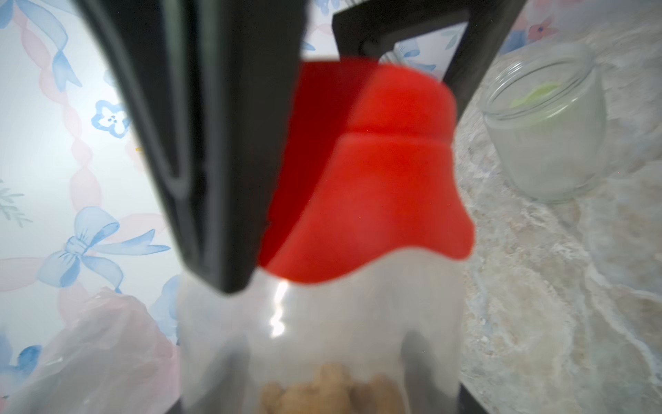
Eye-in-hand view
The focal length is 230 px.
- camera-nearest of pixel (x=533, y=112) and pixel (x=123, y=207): pixel (x=533, y=112)
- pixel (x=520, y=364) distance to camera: 20.4 centimetres
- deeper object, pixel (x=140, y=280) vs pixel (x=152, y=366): pixel (x=140, y=280)
